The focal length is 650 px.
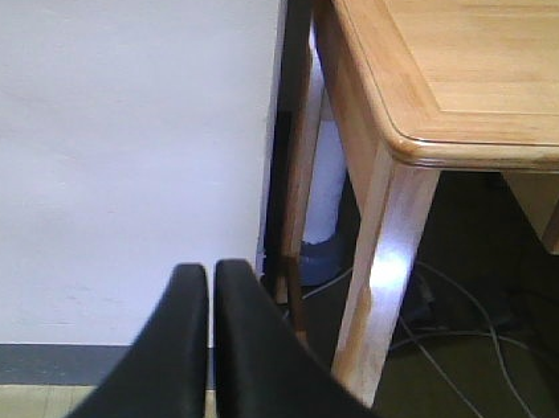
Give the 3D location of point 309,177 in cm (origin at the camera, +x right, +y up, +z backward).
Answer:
(5.2, 5.4, -114.3)

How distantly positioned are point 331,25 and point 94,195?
1.309ft

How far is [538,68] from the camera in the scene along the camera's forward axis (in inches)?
21.78

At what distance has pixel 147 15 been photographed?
71.7 cm

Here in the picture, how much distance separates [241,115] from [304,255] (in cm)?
60.9

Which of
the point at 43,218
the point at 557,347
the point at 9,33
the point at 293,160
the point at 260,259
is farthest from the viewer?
the point at 557,347

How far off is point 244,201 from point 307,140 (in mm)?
213

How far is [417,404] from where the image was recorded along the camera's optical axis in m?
1.130

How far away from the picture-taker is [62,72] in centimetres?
75.3

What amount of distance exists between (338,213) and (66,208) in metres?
0.630

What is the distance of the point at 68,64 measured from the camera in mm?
747

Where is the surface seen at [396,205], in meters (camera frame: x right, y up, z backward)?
(0.087, 0.003, -0.509)

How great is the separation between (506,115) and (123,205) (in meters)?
0.558

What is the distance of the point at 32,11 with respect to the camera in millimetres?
698

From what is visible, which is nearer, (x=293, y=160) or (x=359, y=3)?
(x=359, y=3)

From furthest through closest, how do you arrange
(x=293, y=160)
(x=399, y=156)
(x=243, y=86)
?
(x=293, y=160)
(x=243, y=86)
(x=399, y=156)

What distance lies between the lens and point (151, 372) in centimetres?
8.2

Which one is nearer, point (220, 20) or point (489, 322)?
point (220, 20)

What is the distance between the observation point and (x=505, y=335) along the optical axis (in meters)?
1.244

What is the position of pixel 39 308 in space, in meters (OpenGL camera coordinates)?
(-0.382, -0.160, -1.036)

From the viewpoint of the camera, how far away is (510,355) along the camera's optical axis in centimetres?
121.8

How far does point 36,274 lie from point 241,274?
37.25 inches

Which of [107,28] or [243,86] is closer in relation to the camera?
[107,28]
